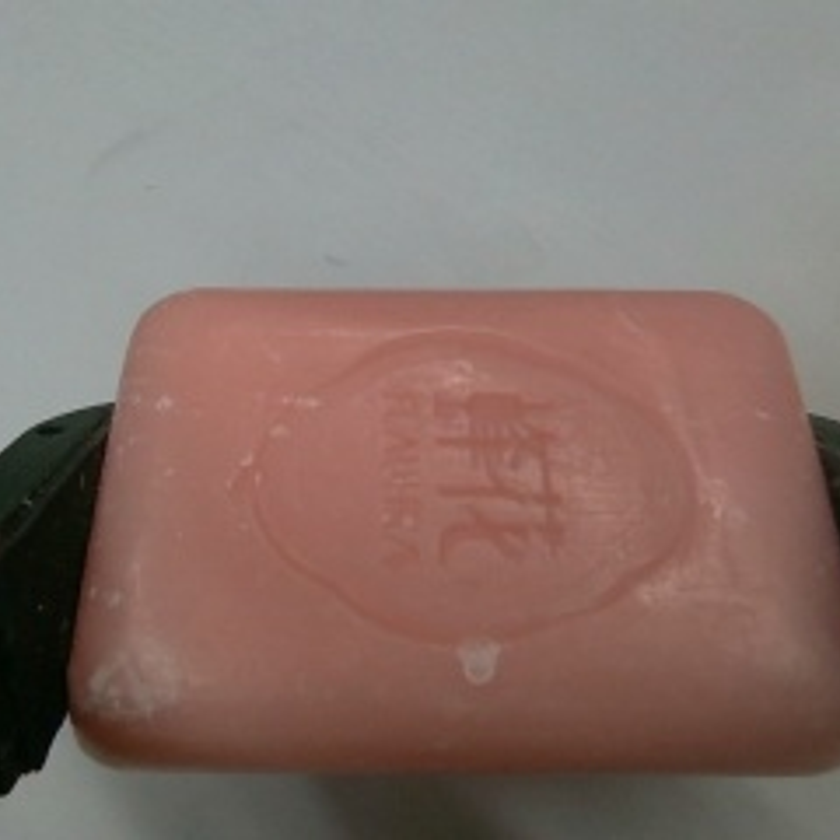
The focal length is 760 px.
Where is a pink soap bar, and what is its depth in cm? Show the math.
Pixel: (467, 554)
Edge pixels: (97, 527), (835, 533)
Span in the image = sqrt((835 - 97)^2 + (533 - 527)^2) = 738 px
True span: about 7.4 cm
Distance from the camera = focal length * true span / span in the image = 760 * 7.4 / 738 = 7.6 cm
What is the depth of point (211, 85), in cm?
21.0
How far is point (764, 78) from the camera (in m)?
0.204
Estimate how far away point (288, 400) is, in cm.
8.0
